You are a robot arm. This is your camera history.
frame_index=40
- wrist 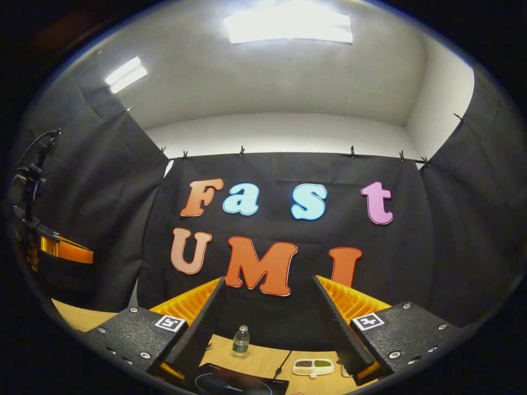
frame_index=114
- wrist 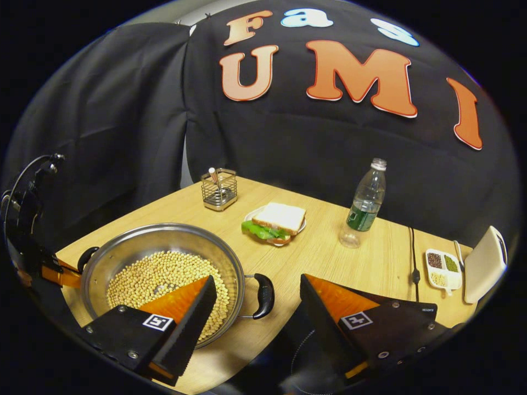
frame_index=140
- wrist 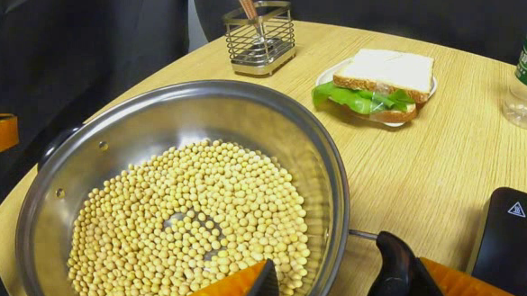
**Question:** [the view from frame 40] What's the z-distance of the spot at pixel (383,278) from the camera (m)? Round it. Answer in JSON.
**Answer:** {"result_m": 0.61}

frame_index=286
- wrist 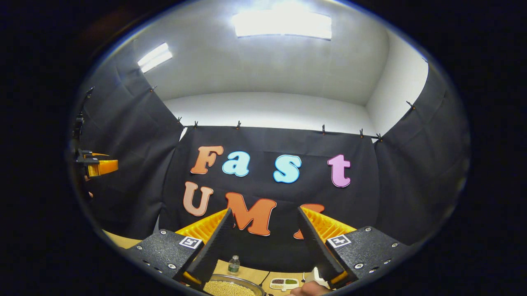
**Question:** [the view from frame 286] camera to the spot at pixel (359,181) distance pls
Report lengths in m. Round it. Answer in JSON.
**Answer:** {"result_m": 0.72}

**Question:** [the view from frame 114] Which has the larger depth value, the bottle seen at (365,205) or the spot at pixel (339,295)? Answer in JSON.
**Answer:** {"result": "bottle seen at (365,205)"}

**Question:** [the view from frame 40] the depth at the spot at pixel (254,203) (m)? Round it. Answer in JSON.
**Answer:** {"result_m": 0.94}

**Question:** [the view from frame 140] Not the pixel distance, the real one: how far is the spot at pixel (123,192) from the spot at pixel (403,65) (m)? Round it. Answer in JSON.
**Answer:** {"result_m": 0.34}

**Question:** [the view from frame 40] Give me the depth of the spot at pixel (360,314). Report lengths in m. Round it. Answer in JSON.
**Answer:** {"result_m": 0.07}

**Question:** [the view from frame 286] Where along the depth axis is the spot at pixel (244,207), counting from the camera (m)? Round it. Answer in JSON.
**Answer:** {"result_m": 0.75}

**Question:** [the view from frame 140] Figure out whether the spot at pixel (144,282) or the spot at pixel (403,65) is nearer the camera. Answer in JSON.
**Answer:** {"result": "spot at pixel (144,282)"}

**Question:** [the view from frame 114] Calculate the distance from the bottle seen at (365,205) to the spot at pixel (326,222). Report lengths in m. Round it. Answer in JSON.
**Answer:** {"result_m": 0.17}

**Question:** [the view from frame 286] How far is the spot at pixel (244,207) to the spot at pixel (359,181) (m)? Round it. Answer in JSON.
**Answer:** {"result_m": 0.76}

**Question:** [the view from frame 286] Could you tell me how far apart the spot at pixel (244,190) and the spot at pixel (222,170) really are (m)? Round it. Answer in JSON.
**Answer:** {"result_m": 0.22}

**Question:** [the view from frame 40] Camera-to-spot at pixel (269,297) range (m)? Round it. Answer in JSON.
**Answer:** {"result_m": 0.69}

